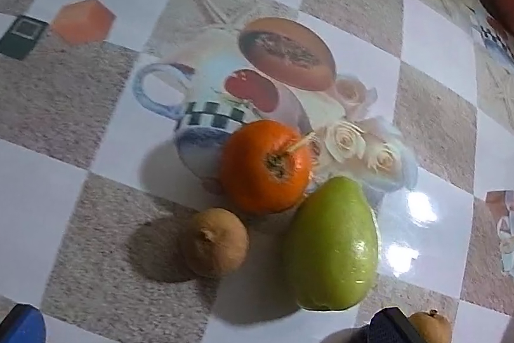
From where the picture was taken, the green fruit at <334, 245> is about 13.4 cm away.
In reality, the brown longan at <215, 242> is 2.4 cm wide.
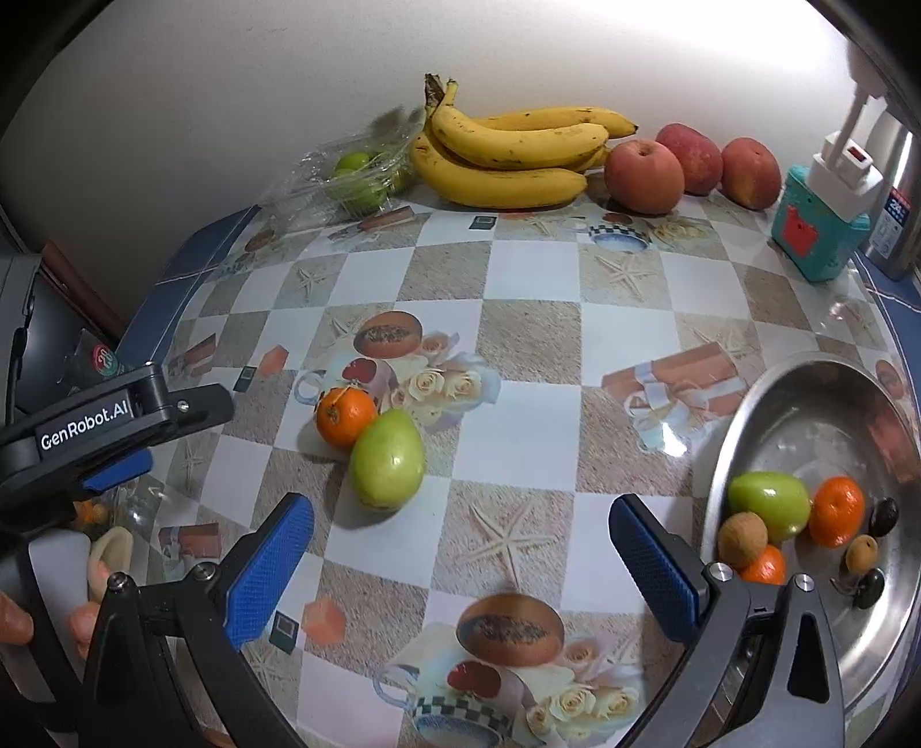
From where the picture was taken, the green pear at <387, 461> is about 16.6 cm away.
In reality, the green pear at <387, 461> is 4.1 cm wide.
